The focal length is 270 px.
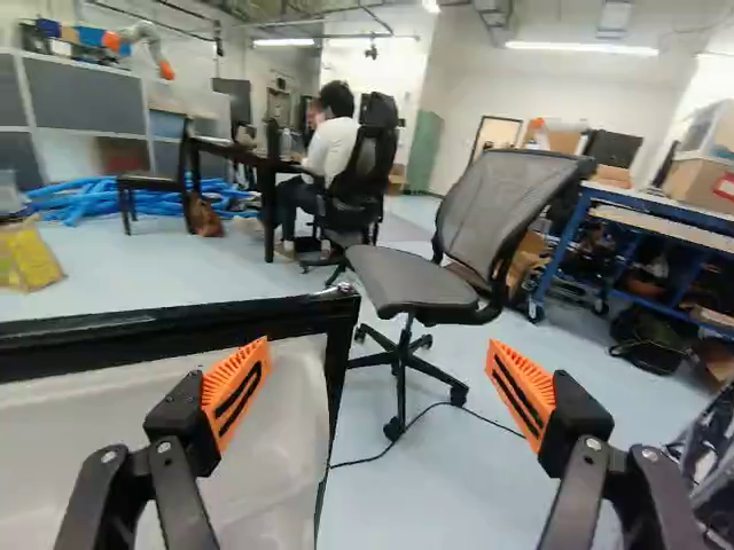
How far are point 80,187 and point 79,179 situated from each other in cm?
7.1

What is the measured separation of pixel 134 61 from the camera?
2675mm

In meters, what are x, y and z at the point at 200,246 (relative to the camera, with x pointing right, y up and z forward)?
(-1.464, 0.336, 2.242)

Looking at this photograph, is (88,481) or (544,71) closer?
(88,481)

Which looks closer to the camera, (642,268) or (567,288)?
(642,268)

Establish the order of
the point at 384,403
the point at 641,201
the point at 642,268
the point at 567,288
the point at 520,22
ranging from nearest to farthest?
the point at 384,403
the point at 641,201
the point at 642,268
the point at 567,288
the point at 520,22

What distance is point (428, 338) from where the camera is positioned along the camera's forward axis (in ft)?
4.961

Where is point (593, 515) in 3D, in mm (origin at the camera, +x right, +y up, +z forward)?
(66, -70, 81)

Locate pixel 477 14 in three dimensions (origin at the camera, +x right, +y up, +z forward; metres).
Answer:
(2.062, 5.675, 5.506)

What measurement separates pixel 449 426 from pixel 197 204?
2603 mm

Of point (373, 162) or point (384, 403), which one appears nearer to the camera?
point (384, 403)

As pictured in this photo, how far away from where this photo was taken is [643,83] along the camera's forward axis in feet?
14.955

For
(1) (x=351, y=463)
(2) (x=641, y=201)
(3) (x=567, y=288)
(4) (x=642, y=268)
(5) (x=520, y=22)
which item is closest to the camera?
(1) (x=351, y=463)

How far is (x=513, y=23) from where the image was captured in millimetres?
5265

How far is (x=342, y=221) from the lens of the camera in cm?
185.2

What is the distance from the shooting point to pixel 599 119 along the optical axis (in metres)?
5.066

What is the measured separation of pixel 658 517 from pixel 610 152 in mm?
7110

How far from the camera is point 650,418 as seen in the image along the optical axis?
1354 millimetres

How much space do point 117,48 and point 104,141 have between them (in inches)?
34.11

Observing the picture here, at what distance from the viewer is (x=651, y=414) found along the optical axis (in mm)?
1386

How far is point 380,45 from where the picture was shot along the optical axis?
5.690m

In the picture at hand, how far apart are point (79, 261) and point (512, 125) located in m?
7.232

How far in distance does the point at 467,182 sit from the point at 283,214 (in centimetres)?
146.9
